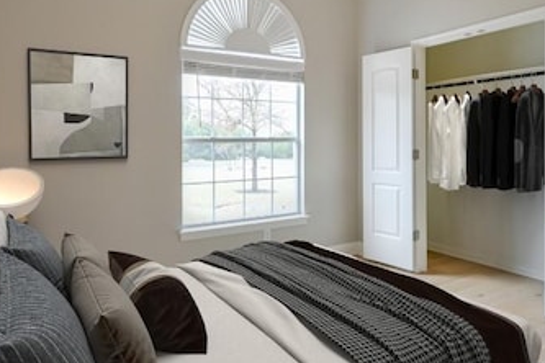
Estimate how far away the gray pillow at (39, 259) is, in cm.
159.4
